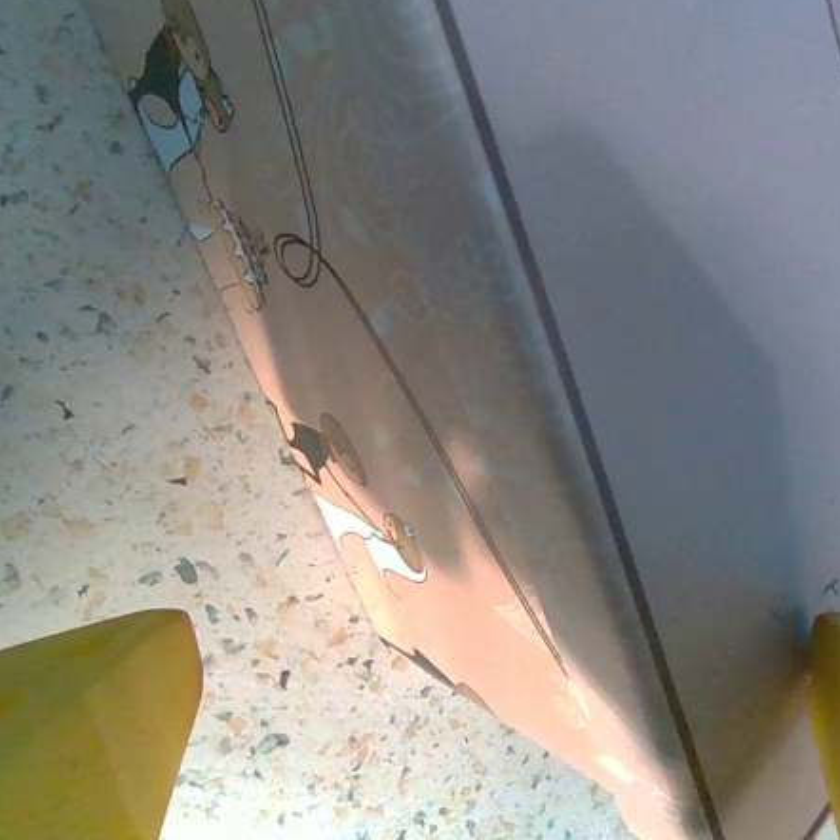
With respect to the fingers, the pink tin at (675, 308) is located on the right.
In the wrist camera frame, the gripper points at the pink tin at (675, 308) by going up.
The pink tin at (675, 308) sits 7.6 centimetres from the camera.
